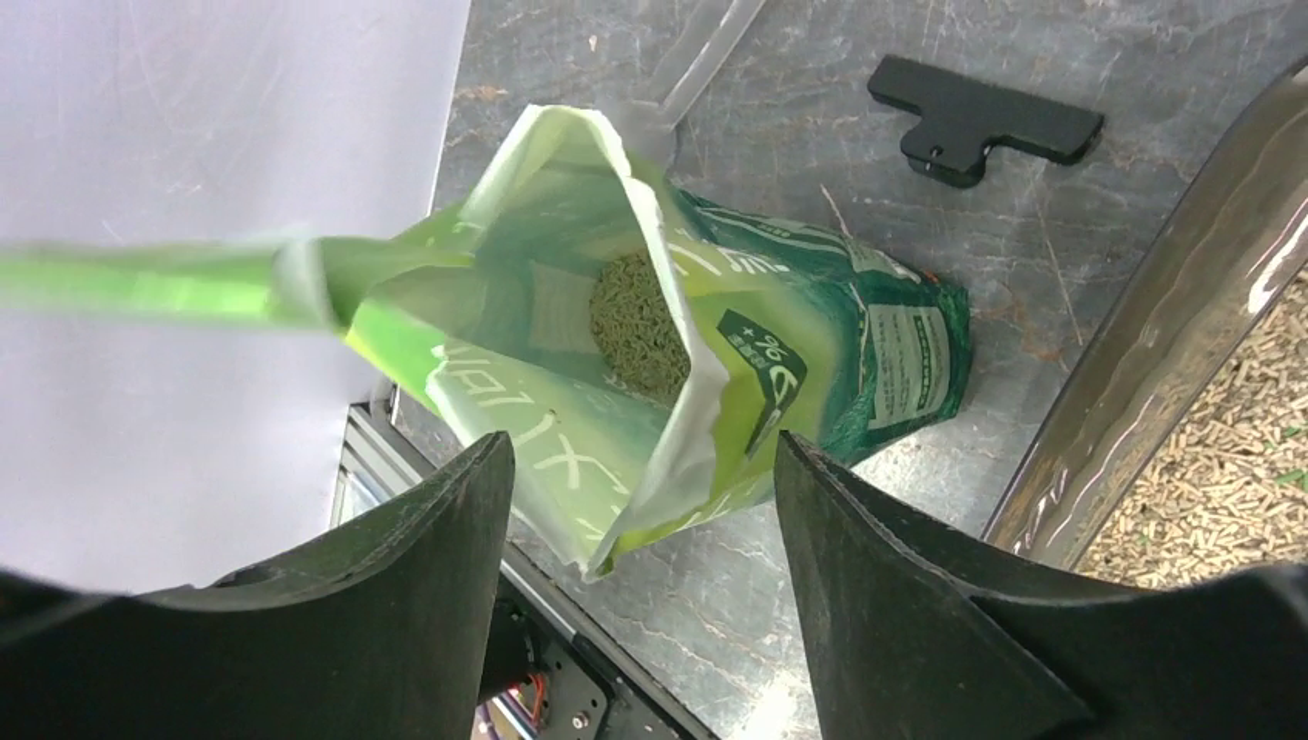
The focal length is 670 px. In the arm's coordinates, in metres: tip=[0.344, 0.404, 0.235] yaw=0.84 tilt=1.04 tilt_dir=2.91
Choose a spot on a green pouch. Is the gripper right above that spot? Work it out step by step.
Green pouch: at (842, 363)
Where the gripper would land: (937, 396)
Offset right in the picture ≈ 0.019 m (as if seen from straight overhead; perspective puts the point's pixel left of the landing spot)
Offset up in the picture ≈ 0.018 m
Picture right, in the arm's axes = (cos(yaw), sin(yaw)) = (cos(0.84), sin(0.84)) = (0.667, 0.745)
Picture up, in the arm's axes = (-sin(yaw), cos(yaw)) = (-0.745, 0.667)
Move = offset right × picture right + offset up × picture up = 0.019 × (0.667, 0.745) + 0.018 × (-0.745, 0.667) = (-0.001, 0.026) m
New position = tip + move = (0.344, 0.404) + (-0.001, 0.026) = (0.343, 0.430) m
Length of the move = √((-0.001)² + 0.026²) = 0.026 m
Lined up (within 0.02 m)? 0.026 ≥ 0.02, so no
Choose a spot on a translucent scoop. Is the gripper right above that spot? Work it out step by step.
Translucent scoop: at (647, 116)
Where the gripper would land: (937, 396)
Offset right in the picture ≈ -0.173 m
Offset up in the picture ≈ 0.172 m
Picture right, in the arm's axes = (cos(yaw), sin(yaw)) = (cos(0.84), sin(0.84)) = (0.667, 0.745)
Picture up, in the arm's axes = (-sin(yaw), cos(yaw)) = (-0.745, 0.667)
Move = offset right × picture right + offset up × picture up = -0.173 × (0.667, 0.745) + 0.172 × (-0.745, 0.667) = (-0.244, -0.014) m
New position = tip + move = (0.344, 0.404) + (-0.244, -0.014) = (0.100, 0.390) m
Length of the move = √((-0.244)² + (-0.014)²) = 0.244 m
Lined up (within 0.02 m)? 0.244 ≥ 0.02, so no
